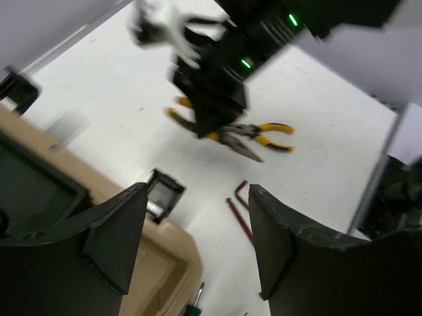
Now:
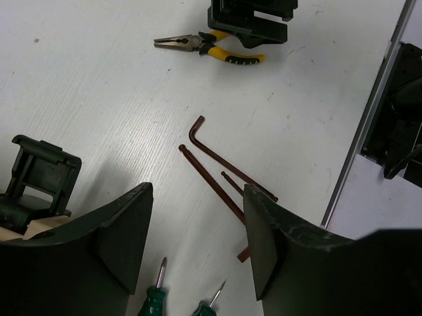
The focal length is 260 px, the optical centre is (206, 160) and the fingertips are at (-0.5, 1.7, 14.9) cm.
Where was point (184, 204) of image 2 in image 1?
[224, 243]
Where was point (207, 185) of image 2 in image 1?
[243, 231]
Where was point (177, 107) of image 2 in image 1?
[228, 172]
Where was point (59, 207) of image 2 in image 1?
[163, 217]
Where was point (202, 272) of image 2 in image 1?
[229, 301]
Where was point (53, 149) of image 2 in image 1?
[171, 180]
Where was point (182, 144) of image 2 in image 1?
[229, 197]
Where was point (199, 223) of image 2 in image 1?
[233, 260]
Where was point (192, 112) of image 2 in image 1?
[238, 177]
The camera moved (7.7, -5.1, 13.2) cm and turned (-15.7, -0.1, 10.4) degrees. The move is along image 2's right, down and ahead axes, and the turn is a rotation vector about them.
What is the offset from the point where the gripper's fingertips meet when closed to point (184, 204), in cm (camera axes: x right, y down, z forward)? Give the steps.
Same point in image 1: (224, 243)
Lens distortion: small
With the camera's turn undone = (224, 243) rotated by (15.7, 0.1, -10.4) degrees = (231, 165)
Shift in x = 231 - 184 = 47 px
Pixels from centre = 231 - 206 = 25 px
Depth = (focal length × move right - pixels from centre × move ahead) / shift = (260 × 7.7 - 25 × 13.2) / 47 = (2002 - 330) / 47 = 1672 / 47 = 35.6 cm
Right of the camera = (x - centre x) × depth / focal length = (184 - 206) × 35.6 / 260 = -3.0 cm
Down from the camera = (y - centre y) × depth / focal length = (204 - 160) × 35.6 / 260 = 6.0 cm
Offset = (right, down, depth) - fingertips = (-3.0, 6.0, 35.6) - (-0.5, 1.7, 14.9) = (-2.5, 4.3, 20.7) cm
Is that point where the fingertips would close? no
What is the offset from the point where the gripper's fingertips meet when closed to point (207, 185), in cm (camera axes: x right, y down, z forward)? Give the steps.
Same point in image 1: (243, 231)
Lens distortion: small
With the camera's turn undone = (243, 231) rotated by (15.7, 0.1, -10.4) degrees = (248, 151)
Shift in x = 248 - 207 = 41 px
Pixels from centre = 248 - 206 = 42 px
Depth = (focal length × move right - pixels from centre × move ahead) / shift = (260 × 7.7 - 42 × 13.2) / 41 = (2002 - 554.4) / 41 = 1447.6 / 41 = 35.3 cm
Right of the camera = (x - centre x) × depth / focal length = (207 - 206) × 35.3 / 260 = 0.1 cm
Down from the camera = (y - centre y) × depth / focal length = (185 - 160) × 35.3 / 260 = 3.4 cm
Offset = (right, down, depth) - fingertips = (0.1, 3.4, 35.3) - (-0.5, 1.7, 14.9) = (0.6, 1.7, 20.4) cm
Is that point where the fingertips would close? no
